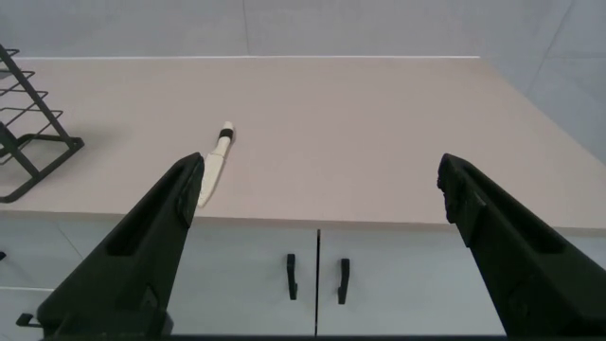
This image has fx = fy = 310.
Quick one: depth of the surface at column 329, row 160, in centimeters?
49.7 centimeters

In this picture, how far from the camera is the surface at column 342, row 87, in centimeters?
68.2 centimeters

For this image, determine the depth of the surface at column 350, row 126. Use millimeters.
570 millimeters

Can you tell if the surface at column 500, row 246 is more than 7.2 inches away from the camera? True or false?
false

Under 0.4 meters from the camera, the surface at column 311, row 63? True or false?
false

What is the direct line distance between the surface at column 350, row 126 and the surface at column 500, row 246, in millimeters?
494 millimeters

